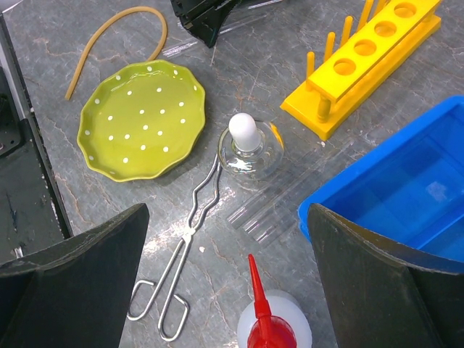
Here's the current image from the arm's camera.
hey which is nearer the gripper tips, the amber hose located at (160, 47) or the blue plastic bin located at (402, 192)?
Options: the amber hose | the blue plastic bin
the blue plastic bin
